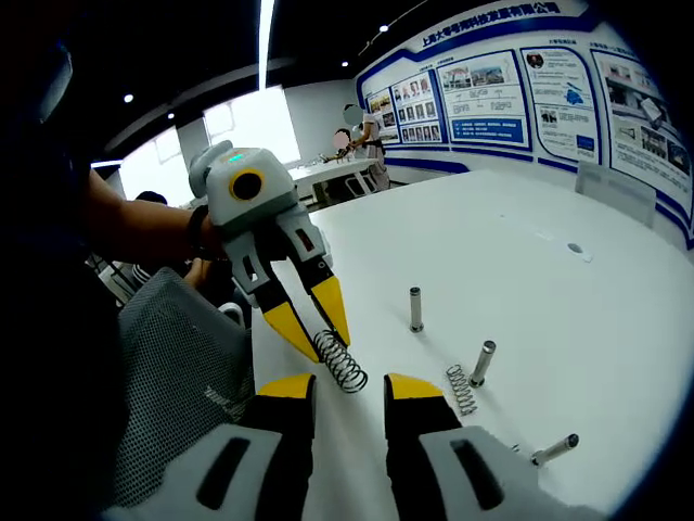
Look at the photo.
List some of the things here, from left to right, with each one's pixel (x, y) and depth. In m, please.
1. silver metal pin: [416, 325], 0.249 m
2. silver metal pin: [476, 379], 0.171 m

